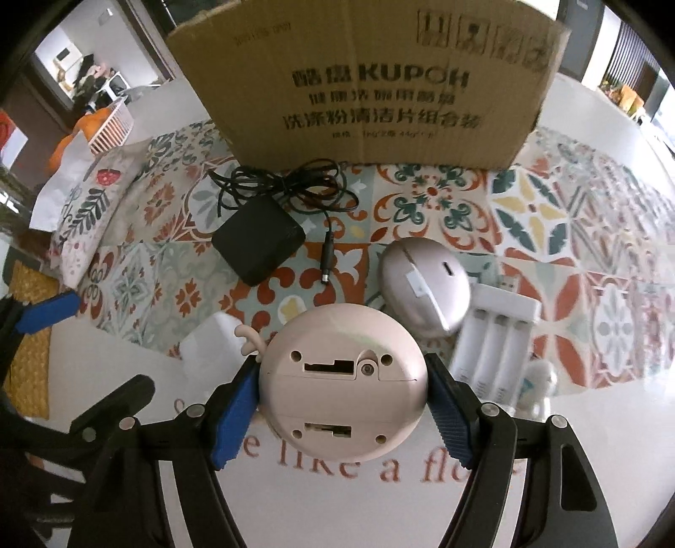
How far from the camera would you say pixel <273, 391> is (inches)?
3.6 in

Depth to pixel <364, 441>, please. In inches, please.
3.5 in

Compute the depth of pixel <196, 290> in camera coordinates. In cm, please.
18.4 cm

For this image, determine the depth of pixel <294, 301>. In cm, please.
17.0 cm

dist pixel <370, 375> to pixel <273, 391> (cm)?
3.7 cm

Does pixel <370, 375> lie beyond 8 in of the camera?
no

